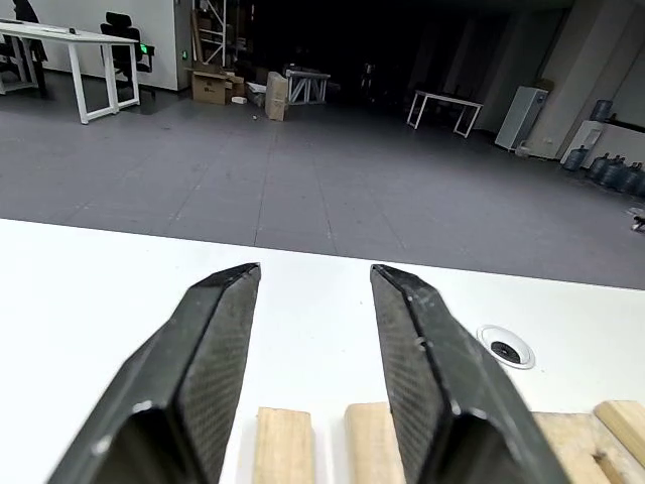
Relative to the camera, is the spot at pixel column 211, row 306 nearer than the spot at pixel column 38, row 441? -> Yes
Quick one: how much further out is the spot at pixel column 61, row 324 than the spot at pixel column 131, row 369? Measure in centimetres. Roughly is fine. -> 18 cm
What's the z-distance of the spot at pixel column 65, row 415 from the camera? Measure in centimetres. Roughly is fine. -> 19 cm
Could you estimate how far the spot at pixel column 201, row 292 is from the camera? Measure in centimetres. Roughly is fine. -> 7 cm
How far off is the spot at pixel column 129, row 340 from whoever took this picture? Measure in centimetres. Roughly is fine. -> 24 cm
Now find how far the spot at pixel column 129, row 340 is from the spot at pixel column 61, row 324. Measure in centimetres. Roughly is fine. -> 5 cm
